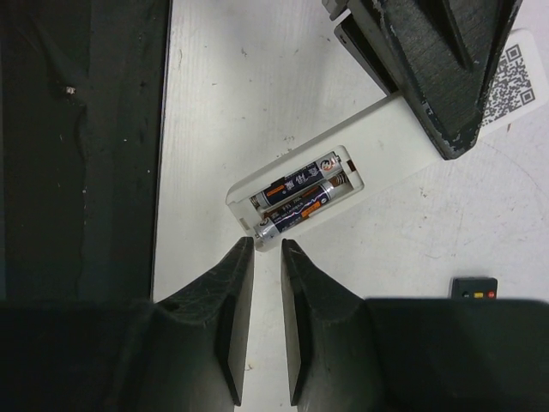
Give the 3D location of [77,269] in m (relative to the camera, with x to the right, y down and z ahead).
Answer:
(-0.186, 0.061, 0.319)

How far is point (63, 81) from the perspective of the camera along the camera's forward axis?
0.29 metres

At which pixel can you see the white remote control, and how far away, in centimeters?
(390,142), 15.8 centimeters

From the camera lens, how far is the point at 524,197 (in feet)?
1.18

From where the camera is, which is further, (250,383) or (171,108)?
(250,383)

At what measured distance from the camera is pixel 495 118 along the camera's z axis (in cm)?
15.4

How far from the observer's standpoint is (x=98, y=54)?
0.29 meters

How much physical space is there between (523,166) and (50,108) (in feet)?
1.53

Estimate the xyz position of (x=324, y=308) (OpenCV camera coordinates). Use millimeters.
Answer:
(12, 23, 75)

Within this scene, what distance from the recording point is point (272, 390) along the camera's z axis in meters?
0.37

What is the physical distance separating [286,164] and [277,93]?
0.567ft

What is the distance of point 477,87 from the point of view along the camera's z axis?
13.9 cm

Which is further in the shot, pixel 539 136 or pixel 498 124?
pixel 539 136

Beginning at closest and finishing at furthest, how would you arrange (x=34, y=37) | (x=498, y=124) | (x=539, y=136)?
(x=498, y=124) < (x=34, y=37) < (x=539, y=136)

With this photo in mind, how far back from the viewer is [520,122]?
34.5cm

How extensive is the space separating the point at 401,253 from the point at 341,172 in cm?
22.5

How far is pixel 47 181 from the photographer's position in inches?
11.87

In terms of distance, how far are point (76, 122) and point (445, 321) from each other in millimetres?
336
